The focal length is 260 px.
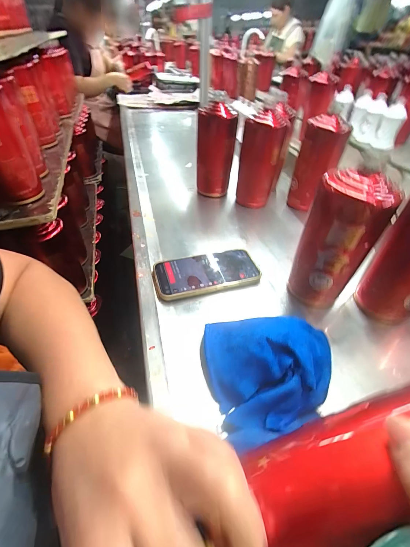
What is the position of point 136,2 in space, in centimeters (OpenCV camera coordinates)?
(-38.9, -154.4, 146.5)

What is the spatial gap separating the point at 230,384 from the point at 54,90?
0.892m

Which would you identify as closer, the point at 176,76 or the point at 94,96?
the point at 94,96

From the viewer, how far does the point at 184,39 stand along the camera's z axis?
4.855 ft

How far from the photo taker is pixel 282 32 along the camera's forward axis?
5.400 ft

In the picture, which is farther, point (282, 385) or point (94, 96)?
point (94, 96)

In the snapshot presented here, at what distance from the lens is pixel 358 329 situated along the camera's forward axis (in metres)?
0.358

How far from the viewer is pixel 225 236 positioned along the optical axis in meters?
0.486

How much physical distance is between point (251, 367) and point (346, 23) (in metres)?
1.515

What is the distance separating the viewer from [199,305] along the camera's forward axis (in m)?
0.363

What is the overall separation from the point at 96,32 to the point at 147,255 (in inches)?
48.82

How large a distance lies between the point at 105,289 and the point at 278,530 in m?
0.954

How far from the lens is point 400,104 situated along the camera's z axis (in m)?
0.634

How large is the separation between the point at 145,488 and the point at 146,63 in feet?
5.193

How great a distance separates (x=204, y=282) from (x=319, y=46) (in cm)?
141.6

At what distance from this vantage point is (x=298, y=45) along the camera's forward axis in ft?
5.439

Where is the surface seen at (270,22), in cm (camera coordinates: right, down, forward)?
(40.1, -154.1, 157.7)

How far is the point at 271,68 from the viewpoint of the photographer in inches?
54.13

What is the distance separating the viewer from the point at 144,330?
0.324 metres

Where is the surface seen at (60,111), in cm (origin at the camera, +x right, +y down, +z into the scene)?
(-42.7, -47.8, 75.8)

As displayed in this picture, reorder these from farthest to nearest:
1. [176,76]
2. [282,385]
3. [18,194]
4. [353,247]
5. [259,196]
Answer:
[176,76] → [259,196] → [18,194] → [353,247] → [282,385]

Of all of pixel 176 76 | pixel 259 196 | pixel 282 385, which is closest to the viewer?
pixel 282 385

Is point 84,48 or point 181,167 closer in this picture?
point 84,48
